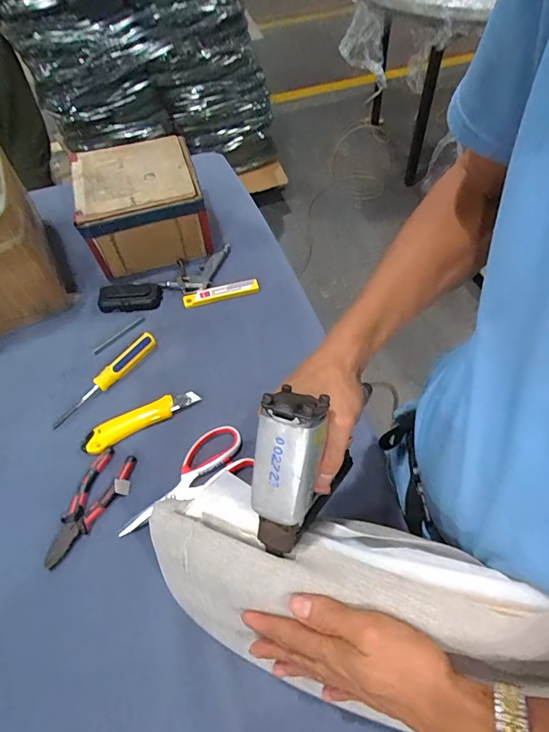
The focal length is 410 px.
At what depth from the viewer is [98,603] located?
1.582ft

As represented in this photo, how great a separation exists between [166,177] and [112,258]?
17.2 cm

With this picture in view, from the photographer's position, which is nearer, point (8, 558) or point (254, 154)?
point (8, 558)

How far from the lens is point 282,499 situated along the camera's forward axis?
29.0 cm

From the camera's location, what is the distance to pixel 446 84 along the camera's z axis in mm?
2122

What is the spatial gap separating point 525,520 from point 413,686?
127 millimetres

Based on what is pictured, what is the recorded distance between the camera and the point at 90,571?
498 mm

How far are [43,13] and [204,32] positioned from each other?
1.812 ft

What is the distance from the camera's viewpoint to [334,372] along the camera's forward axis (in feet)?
1.098

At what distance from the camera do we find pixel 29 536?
0.524 meters

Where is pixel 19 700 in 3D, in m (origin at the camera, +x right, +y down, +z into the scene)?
(-0.266, 0.349, 0.429)

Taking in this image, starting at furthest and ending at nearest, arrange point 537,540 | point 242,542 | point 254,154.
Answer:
point 254,154, point 242,542, point 537,540

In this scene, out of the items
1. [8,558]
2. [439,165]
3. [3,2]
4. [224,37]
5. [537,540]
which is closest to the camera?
[537,540]

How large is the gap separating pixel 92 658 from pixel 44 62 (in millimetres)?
1926

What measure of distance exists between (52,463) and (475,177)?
0.614 m

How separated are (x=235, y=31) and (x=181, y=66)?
24.3 cm

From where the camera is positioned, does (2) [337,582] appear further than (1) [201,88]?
No

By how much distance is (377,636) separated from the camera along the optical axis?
26.7cm

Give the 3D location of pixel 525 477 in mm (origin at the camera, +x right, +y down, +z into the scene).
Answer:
(163, 72, 267)

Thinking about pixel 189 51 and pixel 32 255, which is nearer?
pixel 32 255

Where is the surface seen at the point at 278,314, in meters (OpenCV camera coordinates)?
(0.007, -0.092, 0.738)

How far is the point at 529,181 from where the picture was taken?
0.233m

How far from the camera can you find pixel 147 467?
0.562 m
